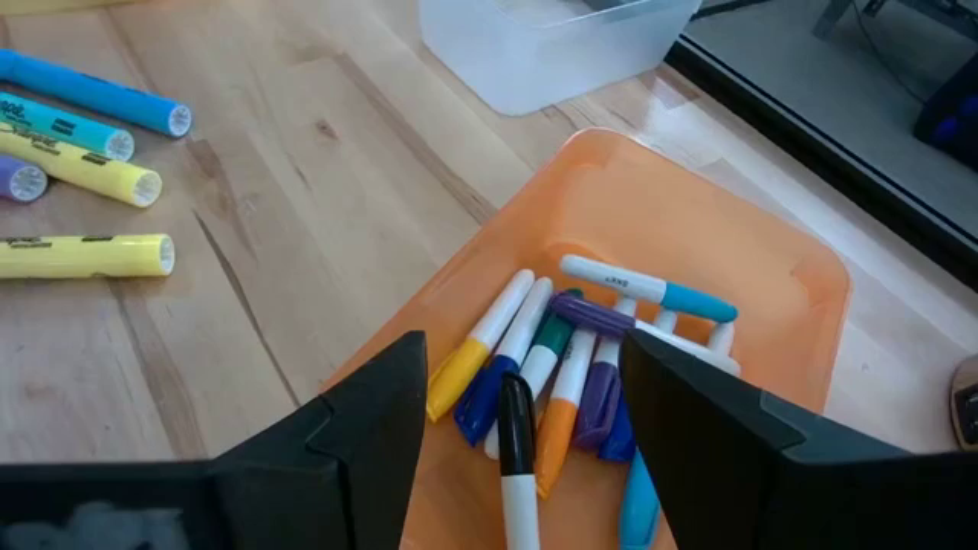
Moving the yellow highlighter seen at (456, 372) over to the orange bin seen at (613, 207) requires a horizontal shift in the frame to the right.
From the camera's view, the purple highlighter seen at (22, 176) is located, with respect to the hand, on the left.
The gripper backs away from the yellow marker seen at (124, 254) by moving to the right.
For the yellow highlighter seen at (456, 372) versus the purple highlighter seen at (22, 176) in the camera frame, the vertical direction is down.
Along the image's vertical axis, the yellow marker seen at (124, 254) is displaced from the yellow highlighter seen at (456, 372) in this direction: up.
